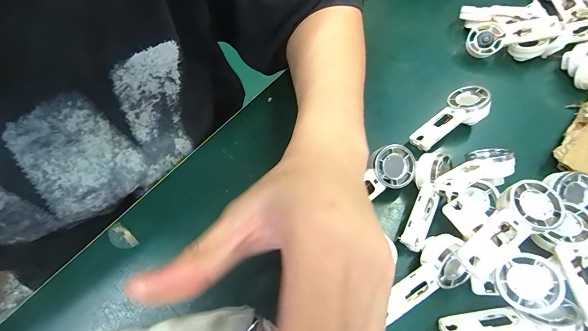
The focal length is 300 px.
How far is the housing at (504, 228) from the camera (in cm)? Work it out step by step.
Edges: (458, 259), (555, 191)
Physical span ≈ 8.9 cm
Span in the image = √((555 - 458)² + (259 - 191)²) = 118 px
Distance from the camera = focal length × physical span / span in the image = 300 × 8.9 / 118 = 22.6 cm
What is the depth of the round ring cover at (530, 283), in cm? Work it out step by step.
Edges: (495, 283), (565, 283)
Physical span ≈ 4.9 cm
Span in the image = 565 - 495 = 70 px
Distance from the camera = focal length × physical span / span in the image = 300 × 4.9 / 70 = 21.0 cm
